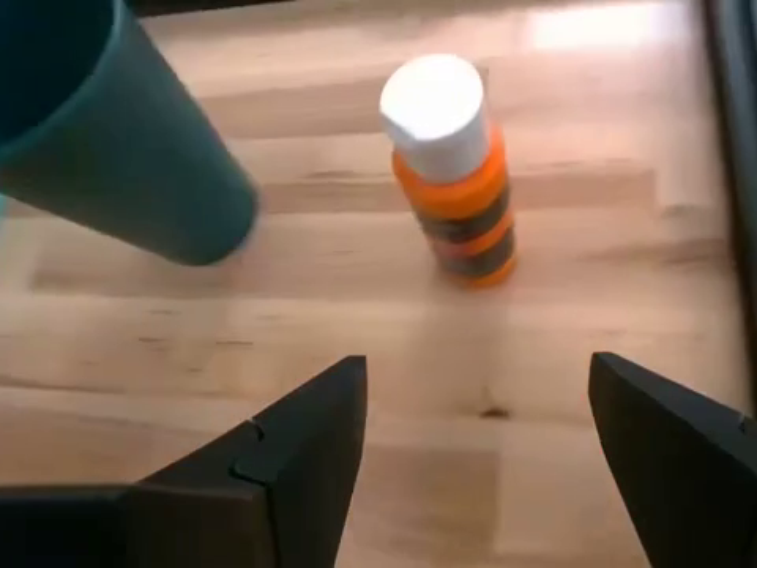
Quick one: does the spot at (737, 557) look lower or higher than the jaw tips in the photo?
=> lower
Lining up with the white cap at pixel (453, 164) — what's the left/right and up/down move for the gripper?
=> left 0.7cm, up 3.7cm
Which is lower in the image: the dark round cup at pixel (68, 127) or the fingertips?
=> the fingertips
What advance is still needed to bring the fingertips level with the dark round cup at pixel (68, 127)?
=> about 5.7cm
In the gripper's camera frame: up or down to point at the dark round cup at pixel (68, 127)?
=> up
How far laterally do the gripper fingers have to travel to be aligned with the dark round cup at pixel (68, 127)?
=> left 11.8cm
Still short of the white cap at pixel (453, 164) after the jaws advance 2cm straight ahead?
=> yes
